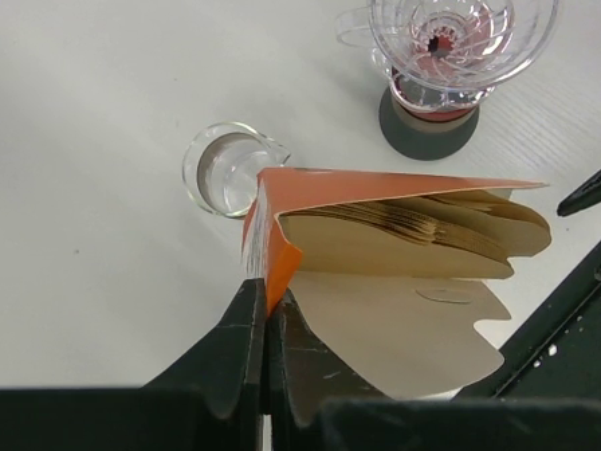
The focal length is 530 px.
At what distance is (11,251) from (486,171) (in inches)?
20.02

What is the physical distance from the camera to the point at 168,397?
3.4cm

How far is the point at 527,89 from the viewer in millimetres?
498

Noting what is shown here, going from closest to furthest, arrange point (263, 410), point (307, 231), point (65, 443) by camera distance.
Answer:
point (65, 443) < point (263, 410) < point (307, 231)

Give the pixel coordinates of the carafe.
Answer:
(227, 171)

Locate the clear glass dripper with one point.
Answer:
(458, 10)

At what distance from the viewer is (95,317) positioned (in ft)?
1.794

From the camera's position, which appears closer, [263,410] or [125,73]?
[263,410]

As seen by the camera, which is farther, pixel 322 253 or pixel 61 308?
pixel 61 308

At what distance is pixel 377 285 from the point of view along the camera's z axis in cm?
22.2

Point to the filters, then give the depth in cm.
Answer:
[417,238], 21.3 cm

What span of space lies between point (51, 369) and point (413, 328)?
1.582 feet

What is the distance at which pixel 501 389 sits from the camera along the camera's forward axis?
484 mm

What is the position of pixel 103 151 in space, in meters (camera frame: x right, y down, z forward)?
(-0.215, -0.081, 0.559)

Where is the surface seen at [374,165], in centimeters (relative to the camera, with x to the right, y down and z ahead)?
(7.1, -5.8, 51.4)

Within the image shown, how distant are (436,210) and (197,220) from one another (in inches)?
14.11

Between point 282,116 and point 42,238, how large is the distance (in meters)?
0.297

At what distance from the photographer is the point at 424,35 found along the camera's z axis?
0.368 meters

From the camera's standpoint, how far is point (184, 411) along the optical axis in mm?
36

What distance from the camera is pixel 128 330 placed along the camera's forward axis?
1.773ft
